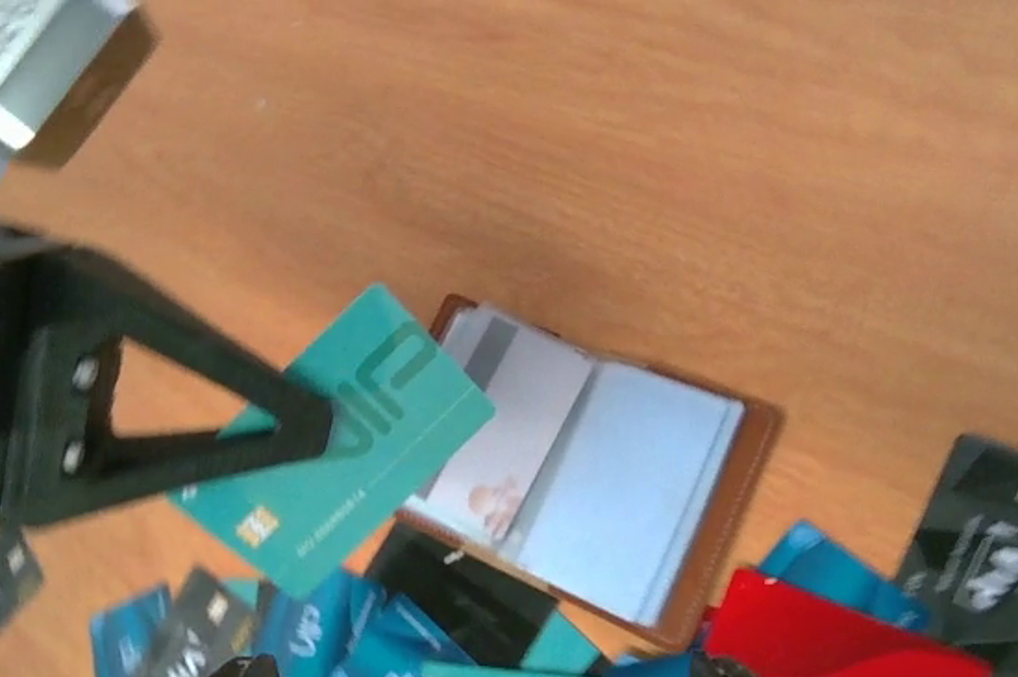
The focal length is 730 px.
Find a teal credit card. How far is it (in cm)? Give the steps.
Location: (411, 407)
Opposite edges: (233, 550), (437, 346)
Size in the image = sqrt((437 - 233)**2 + (550 - 346)**2) = 288 px
Physical size ~ 8.4 cm
Distance from the camera = focal length * physical size / size in the image = 730 * 8.4 / 288 = 21.3 cm
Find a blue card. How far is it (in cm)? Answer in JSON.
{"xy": [806, 559], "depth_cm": 26.7}
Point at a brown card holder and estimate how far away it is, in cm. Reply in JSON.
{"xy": [670, 633], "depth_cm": 27.3}
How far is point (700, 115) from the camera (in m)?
0.34
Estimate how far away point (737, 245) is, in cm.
31.3
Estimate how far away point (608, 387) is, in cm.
30.3
